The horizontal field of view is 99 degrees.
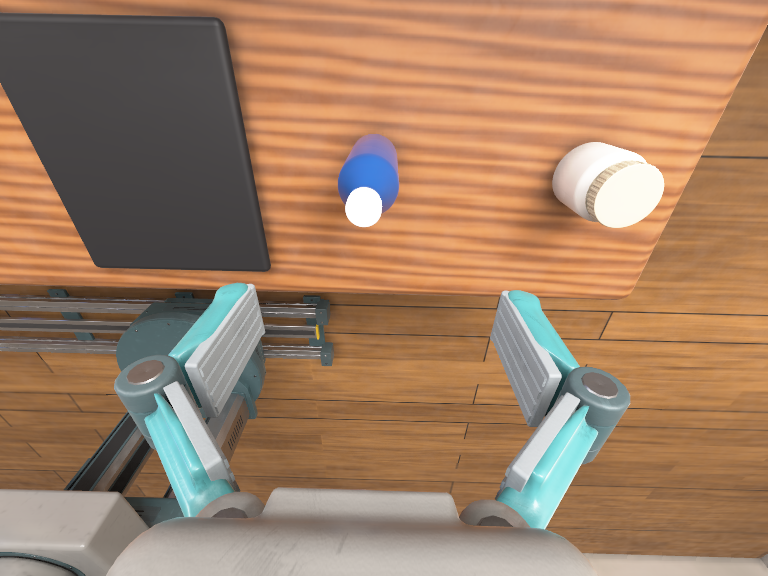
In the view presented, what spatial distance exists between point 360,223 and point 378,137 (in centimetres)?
19.2

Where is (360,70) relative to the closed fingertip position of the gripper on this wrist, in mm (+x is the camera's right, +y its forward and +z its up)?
(-27, 280, 284)

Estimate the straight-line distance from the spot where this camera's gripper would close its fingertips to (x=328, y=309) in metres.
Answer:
1.02

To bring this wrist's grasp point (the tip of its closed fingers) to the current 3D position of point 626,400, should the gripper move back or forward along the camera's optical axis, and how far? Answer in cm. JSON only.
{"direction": "back", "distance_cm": 5.2}

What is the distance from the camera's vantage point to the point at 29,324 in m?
1.21

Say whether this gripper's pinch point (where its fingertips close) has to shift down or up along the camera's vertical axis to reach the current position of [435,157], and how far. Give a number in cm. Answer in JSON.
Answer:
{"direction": "up", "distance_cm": 19.6}

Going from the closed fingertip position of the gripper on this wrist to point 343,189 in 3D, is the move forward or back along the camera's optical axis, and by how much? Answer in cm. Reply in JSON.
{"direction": "forward", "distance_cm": 19.6}

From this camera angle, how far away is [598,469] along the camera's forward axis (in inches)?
67.21

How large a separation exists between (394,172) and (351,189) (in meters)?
0.05

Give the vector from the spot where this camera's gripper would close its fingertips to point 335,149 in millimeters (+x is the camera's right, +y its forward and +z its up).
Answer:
(-66, 331, 206)

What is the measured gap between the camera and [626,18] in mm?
384

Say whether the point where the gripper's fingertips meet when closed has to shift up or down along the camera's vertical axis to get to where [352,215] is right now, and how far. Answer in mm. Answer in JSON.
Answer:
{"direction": "up", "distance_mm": 73}

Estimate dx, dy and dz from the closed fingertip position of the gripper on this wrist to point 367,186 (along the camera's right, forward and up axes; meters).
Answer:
(-0.012, 0.159, 0.100)

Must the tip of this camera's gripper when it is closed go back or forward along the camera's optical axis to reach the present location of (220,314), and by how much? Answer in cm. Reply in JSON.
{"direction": "back", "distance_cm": 2.5}

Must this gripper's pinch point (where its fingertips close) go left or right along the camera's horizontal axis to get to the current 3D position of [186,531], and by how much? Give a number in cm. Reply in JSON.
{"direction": "left", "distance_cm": 2.6}

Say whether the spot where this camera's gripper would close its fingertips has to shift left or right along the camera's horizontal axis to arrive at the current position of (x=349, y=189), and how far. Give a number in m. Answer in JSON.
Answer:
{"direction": "left", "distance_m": 0.031}

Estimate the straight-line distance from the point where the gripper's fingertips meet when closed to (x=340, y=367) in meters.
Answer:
1.25

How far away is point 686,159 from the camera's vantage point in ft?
1.53

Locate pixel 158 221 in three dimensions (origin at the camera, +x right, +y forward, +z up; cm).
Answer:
(-34.9, 51.0, 10.3)

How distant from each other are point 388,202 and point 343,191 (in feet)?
0.15
